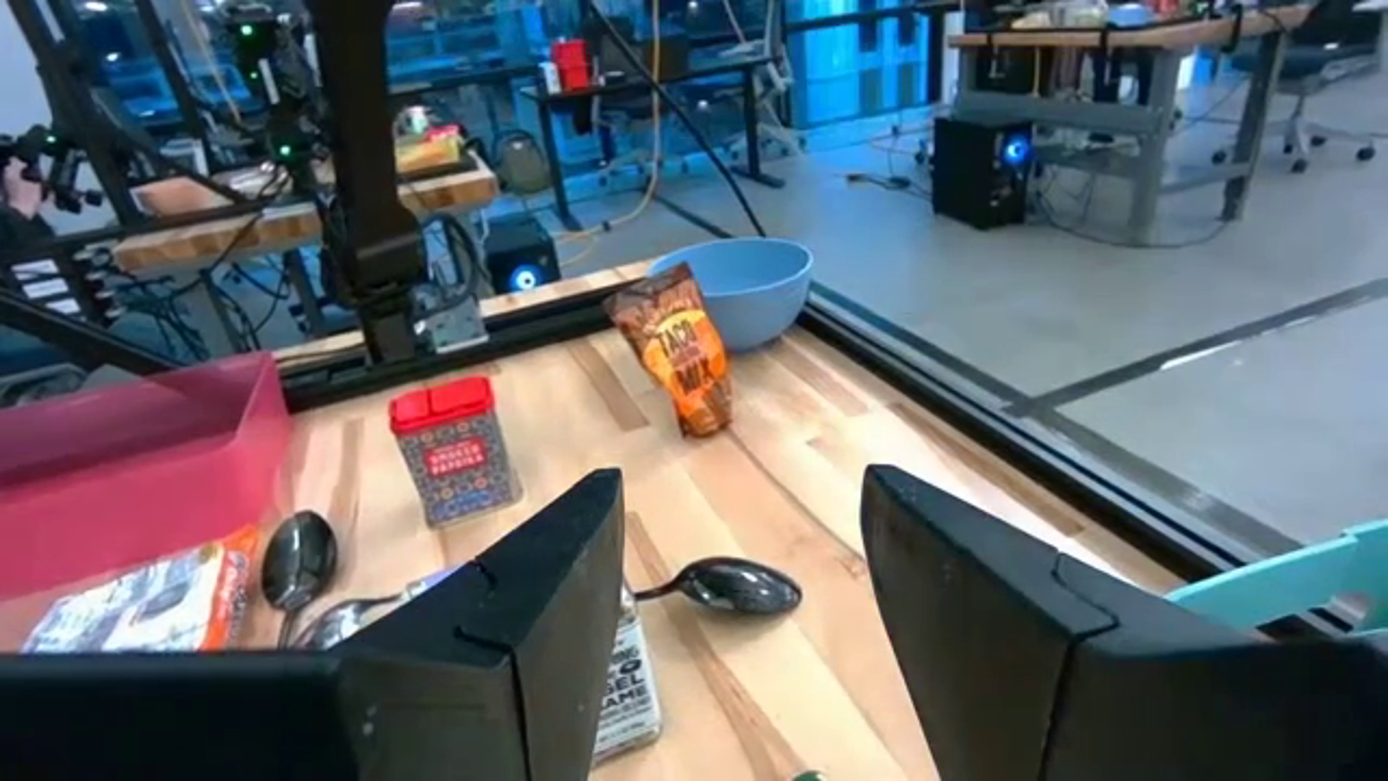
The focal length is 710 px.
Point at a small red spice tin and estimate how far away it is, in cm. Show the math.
Pixel: (445, 426)
Opposite edges: (435, 389), (474, 513)
Apparent span = √((474 − 435)² + (513 − 389)²) = 130 px
Actual span ≈ 8.8 cm
Depth = focal length × actual span / apparent span = 710 × 8.8 / 130 = 48.1 cm
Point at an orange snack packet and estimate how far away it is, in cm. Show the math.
Pixel: (658, 313)
Opposite edges: (643, 279), (717, 429)
Apparent span = √((717 − 643)² + (429 − 279)²) = 167 px
Actual span ≈ 12.2 cm
Depth = focal length × actual span / apparent span = 710 × 12.2 / 167 = 51.9 cm
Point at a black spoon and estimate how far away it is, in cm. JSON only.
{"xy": [300, 552], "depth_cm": 42.7}
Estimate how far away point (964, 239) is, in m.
3.378
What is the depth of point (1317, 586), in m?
0.211
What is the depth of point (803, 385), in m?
0.580
